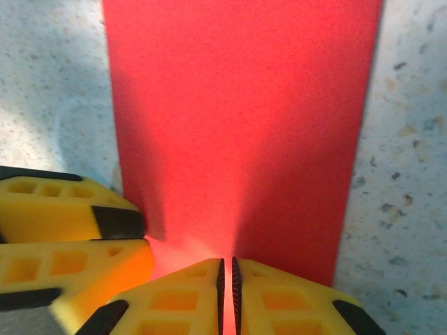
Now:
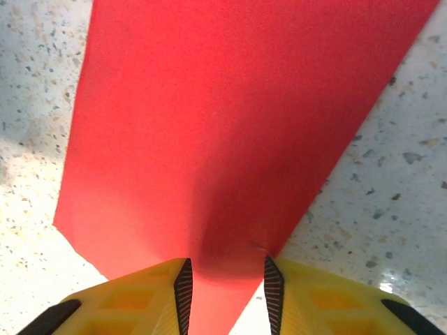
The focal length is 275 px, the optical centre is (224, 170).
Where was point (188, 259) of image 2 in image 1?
on the gripper
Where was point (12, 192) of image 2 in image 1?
hidden
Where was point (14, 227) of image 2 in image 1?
hidden
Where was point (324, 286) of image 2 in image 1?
on the gripper
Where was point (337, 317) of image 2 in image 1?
on the gripper
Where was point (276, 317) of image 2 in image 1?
on the gripper
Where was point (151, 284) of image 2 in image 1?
on the gripper
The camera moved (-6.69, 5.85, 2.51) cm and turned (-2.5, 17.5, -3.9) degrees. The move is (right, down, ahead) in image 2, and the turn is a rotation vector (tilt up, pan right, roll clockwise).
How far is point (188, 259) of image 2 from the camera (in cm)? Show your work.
Same point in image 1: it moves with the camera, so can't triangulate
Depth ~ 9.1 cm
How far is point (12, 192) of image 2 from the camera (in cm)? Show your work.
Same point in image 1: hidden, so can't triangulate
Depth ~ 14.3 cm
